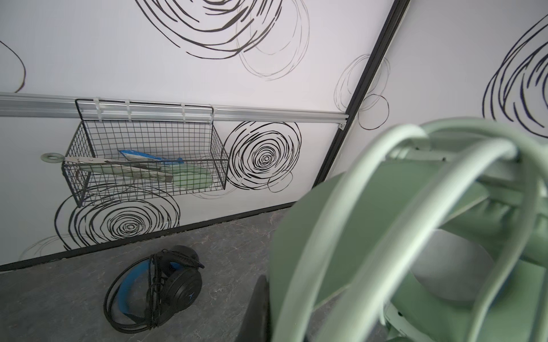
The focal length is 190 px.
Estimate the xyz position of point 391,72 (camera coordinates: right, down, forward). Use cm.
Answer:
(38.9, -30.7, 61.9)

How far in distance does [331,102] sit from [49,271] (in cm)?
96.2

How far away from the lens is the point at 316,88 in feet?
2.060

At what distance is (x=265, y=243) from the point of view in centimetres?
72.3

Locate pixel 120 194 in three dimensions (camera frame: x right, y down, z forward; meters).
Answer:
(-0.448, 0.057, 0.565)

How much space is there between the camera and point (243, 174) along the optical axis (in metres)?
0.724

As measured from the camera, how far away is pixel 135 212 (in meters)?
0.617

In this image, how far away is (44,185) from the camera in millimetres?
468

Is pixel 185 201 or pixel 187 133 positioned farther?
pixel 185 201

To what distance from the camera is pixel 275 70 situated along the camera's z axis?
1.751ft

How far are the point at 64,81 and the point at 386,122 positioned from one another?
83.6 centimetres

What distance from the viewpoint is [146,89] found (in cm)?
43.2

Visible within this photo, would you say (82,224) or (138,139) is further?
(82,224)

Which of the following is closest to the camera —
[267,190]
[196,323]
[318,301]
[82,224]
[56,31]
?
[318,301]

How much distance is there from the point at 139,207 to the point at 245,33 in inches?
22.49

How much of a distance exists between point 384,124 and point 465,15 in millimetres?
290

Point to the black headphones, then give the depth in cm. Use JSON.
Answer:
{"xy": [165, 284], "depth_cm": 47.1}

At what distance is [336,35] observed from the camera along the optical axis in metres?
0.551
